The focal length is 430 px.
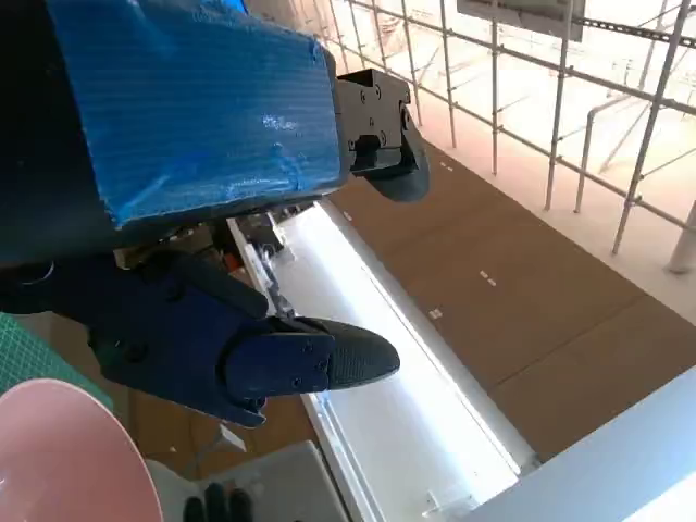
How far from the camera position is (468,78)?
131.72 inches

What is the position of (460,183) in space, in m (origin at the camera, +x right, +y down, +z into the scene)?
(0.760, -0.536, 2.845)

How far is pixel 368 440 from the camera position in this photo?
6.337 feet

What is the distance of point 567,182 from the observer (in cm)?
292.0

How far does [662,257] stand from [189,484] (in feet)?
8.465

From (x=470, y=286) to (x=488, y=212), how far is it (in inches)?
23.50

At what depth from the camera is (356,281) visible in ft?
8.552

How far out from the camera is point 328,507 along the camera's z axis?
1404mm

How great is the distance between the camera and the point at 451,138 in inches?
142.18

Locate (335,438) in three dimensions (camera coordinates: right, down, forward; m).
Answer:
(-0.049, 0.769, 1.867)

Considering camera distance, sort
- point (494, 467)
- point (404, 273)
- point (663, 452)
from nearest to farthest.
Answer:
1. point (663, 452)
2. point (494, 467)
3. point (404, 273)

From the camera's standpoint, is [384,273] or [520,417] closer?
[520,417]

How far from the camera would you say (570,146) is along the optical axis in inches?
111.79

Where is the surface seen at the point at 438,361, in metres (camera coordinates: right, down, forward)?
(0.435, 0.463, 2.013)

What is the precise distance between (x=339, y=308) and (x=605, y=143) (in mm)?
1933

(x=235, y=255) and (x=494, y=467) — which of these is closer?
(x=494, y=467)

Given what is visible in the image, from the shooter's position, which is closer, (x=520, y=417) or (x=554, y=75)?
(x=520, y=417)

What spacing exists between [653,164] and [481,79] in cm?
137.2

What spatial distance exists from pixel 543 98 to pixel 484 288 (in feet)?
4.973

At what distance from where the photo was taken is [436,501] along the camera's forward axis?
1.697m

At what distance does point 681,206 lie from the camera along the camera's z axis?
2380 millimetres

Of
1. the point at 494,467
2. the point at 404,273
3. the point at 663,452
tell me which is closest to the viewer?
the point at 663,452

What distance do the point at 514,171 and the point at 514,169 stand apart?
0.020m
